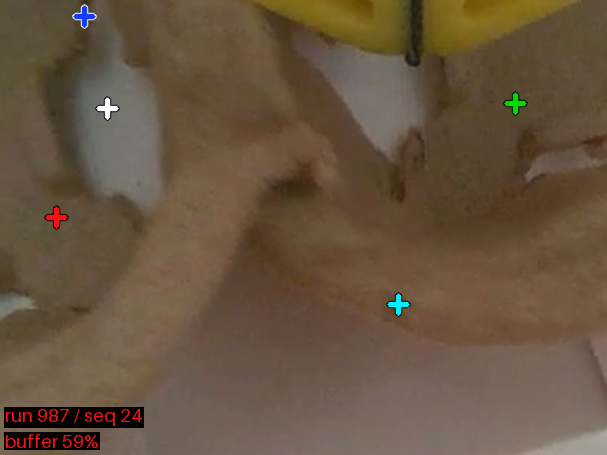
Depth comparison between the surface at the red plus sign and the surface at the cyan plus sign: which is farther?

surface at the red plus sign

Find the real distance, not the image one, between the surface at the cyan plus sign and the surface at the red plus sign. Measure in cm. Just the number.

5.9

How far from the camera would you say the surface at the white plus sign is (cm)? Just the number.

13.3

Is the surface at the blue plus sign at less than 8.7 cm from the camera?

No

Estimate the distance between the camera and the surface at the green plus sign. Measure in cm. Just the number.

11.5

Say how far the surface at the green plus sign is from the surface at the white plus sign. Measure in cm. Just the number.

6.0

